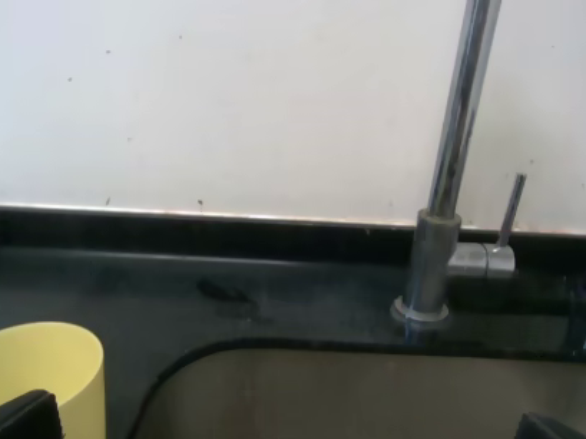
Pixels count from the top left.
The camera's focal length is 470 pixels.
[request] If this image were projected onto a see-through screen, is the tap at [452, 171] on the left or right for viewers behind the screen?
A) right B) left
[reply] B
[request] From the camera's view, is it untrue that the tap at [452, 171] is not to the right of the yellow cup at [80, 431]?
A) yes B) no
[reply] A
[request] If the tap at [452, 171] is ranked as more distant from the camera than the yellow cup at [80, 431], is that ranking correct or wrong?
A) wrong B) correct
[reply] B
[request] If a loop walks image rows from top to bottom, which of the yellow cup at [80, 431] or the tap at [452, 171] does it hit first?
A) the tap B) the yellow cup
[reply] A
